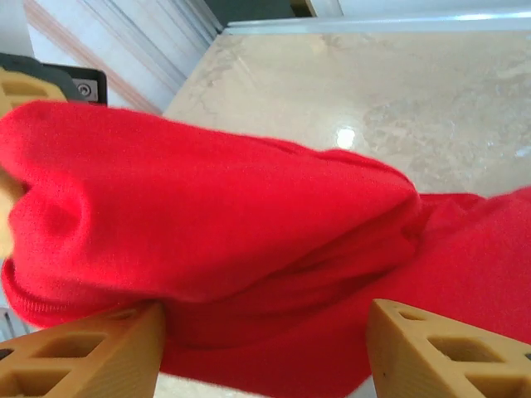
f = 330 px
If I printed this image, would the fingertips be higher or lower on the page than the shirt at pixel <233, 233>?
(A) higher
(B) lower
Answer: B
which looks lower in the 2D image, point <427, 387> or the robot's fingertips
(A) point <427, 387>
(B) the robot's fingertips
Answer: A
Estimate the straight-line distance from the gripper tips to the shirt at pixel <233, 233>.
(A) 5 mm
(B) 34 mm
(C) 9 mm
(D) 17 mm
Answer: B
